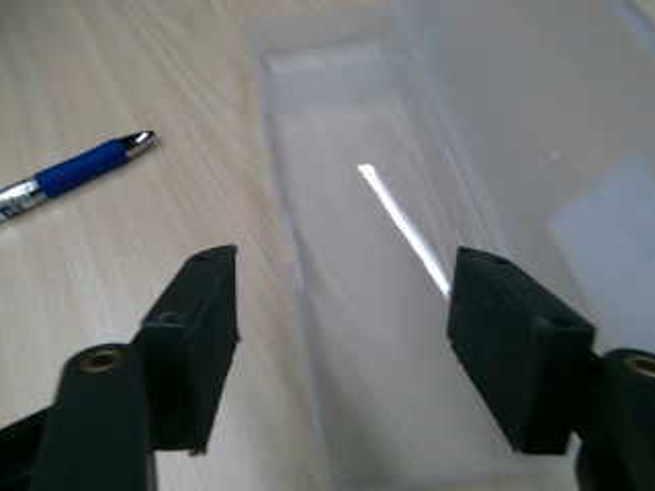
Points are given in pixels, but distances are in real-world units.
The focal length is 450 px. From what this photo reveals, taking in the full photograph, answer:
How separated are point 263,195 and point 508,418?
0.137m

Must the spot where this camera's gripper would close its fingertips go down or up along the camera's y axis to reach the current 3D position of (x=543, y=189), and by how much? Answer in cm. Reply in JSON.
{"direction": "up", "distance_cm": 2.4}

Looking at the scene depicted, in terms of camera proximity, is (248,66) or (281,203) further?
(248,66)

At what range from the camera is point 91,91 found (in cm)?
22.6

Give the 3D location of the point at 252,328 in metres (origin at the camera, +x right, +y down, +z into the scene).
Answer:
(-0.028, 0.031, 0.163)

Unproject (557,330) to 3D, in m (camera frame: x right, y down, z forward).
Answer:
(0.035, 0.013, 0.070)

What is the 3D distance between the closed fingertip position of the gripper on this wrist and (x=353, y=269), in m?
0.062

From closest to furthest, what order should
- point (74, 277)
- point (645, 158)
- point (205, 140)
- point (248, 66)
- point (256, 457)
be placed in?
1. point (645, 158)
2. point (256, 457)
3. point (74, 277)
4. point (205, 140)
5. point (248, 66)

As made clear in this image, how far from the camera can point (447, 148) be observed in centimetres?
20.3

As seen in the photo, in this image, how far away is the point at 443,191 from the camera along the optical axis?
0.192 meters

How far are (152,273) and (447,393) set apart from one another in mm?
119

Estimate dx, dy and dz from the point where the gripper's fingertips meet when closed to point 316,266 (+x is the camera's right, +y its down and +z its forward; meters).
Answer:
(-0.006, 0.002, 0.062)

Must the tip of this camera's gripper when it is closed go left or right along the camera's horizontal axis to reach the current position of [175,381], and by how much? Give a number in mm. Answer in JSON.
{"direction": "left", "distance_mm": 26}

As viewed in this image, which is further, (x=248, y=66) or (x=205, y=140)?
(x=248, y=66)

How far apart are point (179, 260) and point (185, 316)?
113mm

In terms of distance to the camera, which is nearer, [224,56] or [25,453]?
[25,453]

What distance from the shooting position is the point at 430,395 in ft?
0.495

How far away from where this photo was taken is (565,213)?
0.134 meters

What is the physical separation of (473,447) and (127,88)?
22.5 cm

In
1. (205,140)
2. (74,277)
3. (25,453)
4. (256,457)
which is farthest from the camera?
(205,140)

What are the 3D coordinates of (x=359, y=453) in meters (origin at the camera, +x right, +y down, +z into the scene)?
(0.010, 0.066, 0.142)

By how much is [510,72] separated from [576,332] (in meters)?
0.112

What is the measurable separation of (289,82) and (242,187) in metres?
0.068

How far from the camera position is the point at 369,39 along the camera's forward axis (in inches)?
9.48

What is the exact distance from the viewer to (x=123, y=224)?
0.186 metres

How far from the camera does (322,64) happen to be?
0.761ft

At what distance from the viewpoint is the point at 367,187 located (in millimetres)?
193
